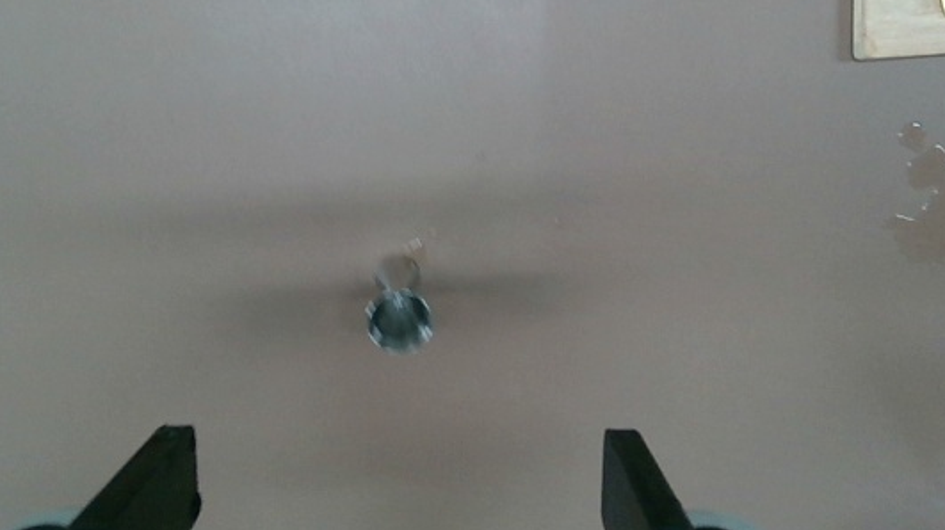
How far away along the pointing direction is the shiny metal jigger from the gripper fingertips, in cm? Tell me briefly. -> Approximately 38 centimeters.
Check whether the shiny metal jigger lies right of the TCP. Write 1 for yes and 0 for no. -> 0
